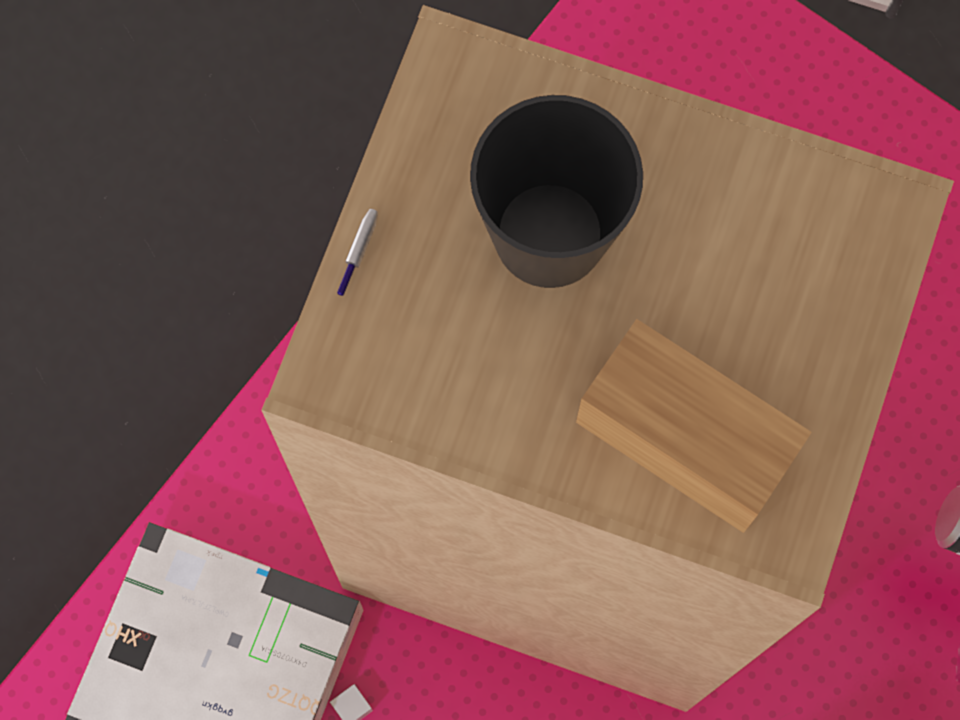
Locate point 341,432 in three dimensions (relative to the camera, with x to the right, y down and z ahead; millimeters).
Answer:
(-72, 38, 1006)

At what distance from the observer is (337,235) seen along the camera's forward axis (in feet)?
3.39

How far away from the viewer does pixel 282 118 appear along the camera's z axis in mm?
2457

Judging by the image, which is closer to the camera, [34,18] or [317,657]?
[317,657]

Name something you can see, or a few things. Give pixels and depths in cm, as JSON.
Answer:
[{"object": "plug", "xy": [358, 248], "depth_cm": 102.4}, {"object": "block", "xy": [691, 425], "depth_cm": 95.4}]

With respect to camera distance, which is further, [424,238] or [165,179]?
[165,179]

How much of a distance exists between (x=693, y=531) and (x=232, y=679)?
2.171ft

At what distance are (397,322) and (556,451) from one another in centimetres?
10.9

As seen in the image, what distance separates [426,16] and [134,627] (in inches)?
27.14

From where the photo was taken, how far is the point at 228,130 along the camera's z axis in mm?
2452

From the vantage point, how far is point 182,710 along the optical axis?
60.91 inches

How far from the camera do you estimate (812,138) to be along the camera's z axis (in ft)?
3.44

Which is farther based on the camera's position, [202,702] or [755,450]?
[202,702]

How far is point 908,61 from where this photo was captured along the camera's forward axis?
8.134 feet

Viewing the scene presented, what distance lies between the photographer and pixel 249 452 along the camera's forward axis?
1.66 metres

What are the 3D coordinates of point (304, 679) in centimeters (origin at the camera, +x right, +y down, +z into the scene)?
(-14.1, 25.7, 155.4)

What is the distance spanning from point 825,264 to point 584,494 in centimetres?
18.0

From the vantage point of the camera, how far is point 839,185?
1.04m
